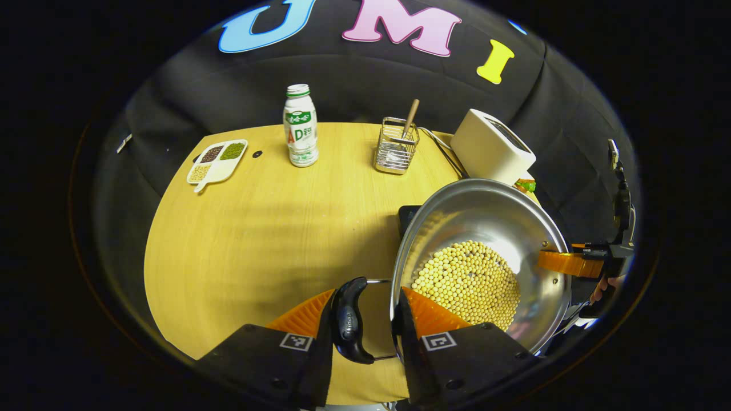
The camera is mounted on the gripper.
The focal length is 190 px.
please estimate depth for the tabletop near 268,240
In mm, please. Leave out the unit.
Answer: 280
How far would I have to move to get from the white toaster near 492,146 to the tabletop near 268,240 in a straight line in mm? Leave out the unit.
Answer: 509
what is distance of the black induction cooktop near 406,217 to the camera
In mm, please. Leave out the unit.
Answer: 275
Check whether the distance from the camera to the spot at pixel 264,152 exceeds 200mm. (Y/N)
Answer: Y
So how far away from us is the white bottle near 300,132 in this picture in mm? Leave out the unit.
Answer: 302
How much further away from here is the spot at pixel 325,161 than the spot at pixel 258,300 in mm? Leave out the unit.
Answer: 191
